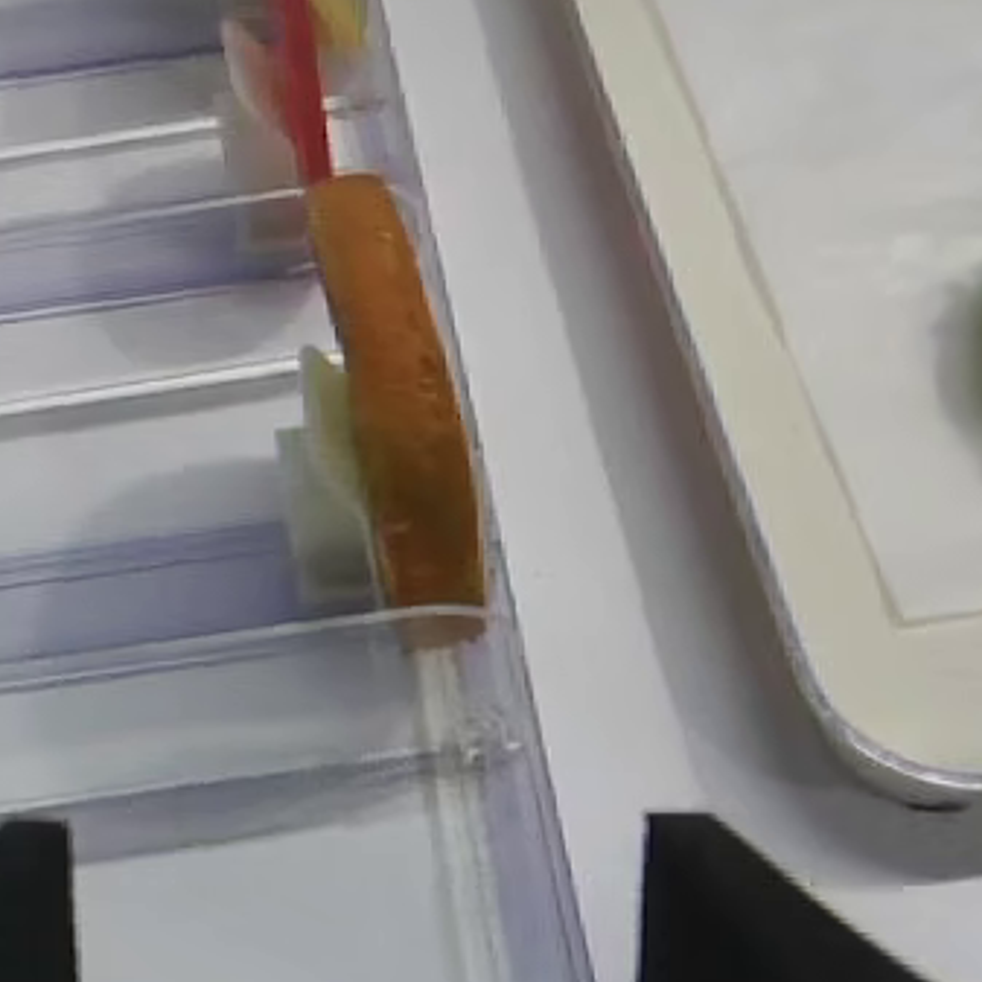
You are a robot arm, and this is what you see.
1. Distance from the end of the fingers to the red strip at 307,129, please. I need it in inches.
10.6 in
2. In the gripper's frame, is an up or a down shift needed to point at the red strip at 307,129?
up
